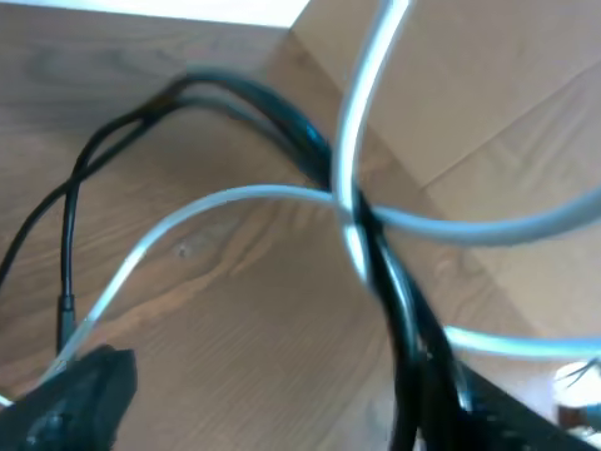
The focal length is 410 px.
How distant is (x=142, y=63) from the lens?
46.5cm

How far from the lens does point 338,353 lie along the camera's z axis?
419 millimetres

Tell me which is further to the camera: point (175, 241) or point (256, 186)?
point (256, 186)

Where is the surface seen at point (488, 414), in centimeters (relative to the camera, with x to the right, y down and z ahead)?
(3.2, 3.2, 7.1)

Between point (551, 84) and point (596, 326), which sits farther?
point (596, 326)

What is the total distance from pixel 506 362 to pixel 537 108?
15.55 inches

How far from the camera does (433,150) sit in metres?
0.754

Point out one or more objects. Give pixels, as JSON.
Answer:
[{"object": "black cable", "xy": [242, 94]}, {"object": "white cable", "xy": [242, 194]}]

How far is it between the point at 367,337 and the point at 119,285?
279 millimetres

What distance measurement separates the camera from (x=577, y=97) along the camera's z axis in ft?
2.068

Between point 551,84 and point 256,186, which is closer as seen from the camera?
point 256,186

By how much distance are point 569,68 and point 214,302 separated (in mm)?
618

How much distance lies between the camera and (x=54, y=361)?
24.4 centimetres

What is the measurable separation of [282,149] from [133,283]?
0.305 meters

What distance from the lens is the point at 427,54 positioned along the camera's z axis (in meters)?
0.705

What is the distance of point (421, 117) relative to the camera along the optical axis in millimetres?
744

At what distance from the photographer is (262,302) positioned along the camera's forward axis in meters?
0.390

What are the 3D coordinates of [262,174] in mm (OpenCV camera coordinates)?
(-48, -62, 498)
